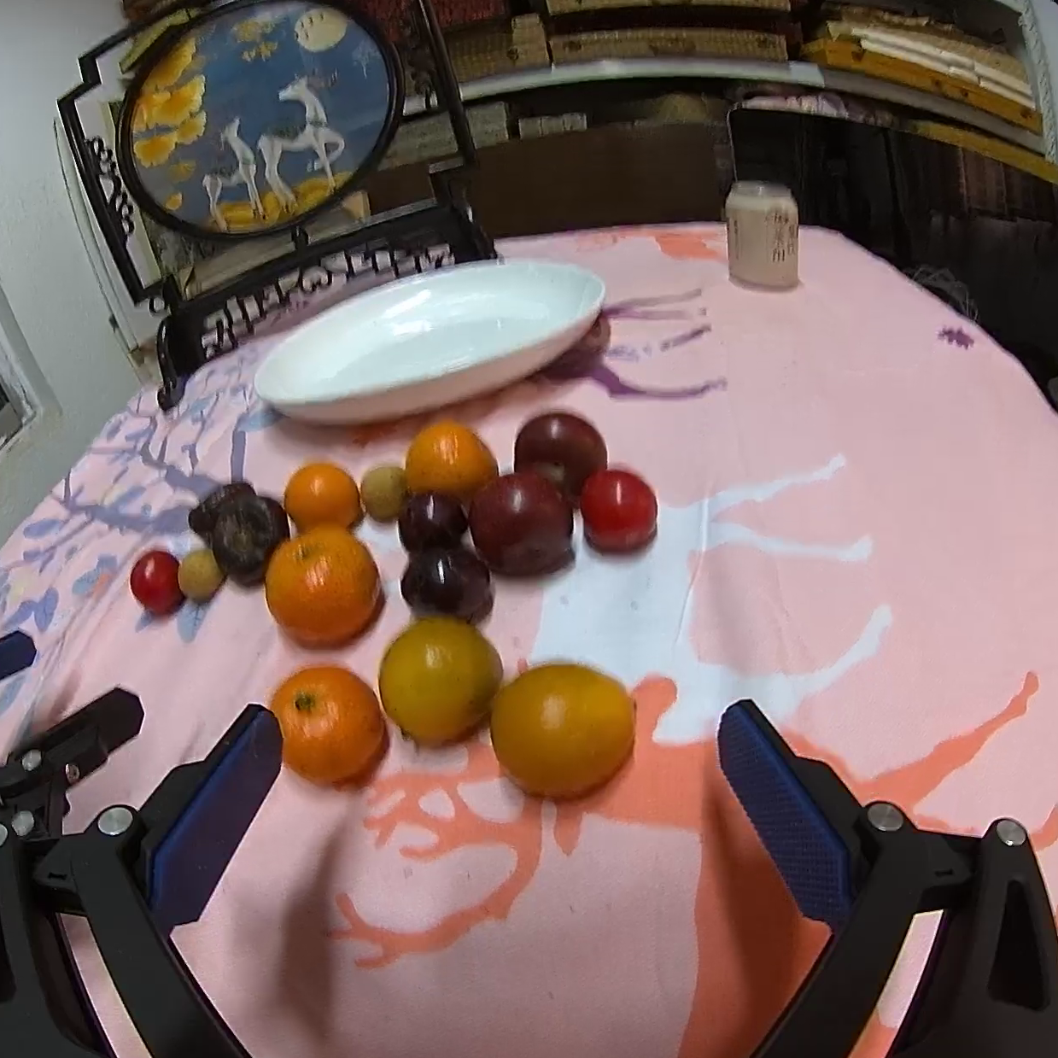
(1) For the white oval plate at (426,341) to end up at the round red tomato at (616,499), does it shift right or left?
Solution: right
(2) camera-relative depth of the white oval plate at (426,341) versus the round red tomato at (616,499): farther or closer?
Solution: farther
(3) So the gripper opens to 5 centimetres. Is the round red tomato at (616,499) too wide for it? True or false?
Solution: false
